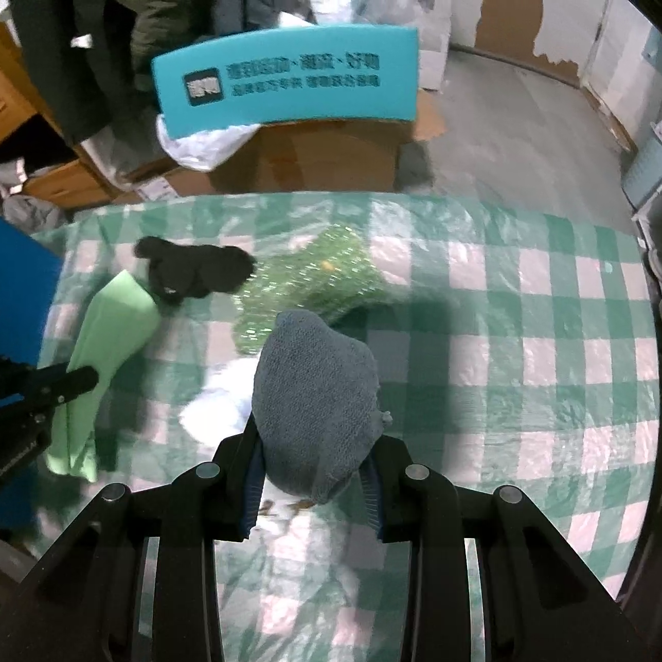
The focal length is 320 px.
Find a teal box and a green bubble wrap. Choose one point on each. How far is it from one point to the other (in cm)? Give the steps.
Teal box: pixel (350, 70), depth: about 28.0 cm
Green bubble wrap: pixel (329, 277), depth: about 20.0 cm
Difference across the image: about 27.8 cm
Depth difference = 28.0 - 20.0 = 8.0 cm
Straight-line distance = sqrt(difference across the image^2 + depth difference^2) = sqrt(27.8^2 + 8.0^2) = 28.9 cm
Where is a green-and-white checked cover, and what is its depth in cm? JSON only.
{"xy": [512, 344], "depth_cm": 19.6}
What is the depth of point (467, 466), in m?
0.18
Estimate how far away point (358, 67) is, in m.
0.27
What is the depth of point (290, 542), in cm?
18.6
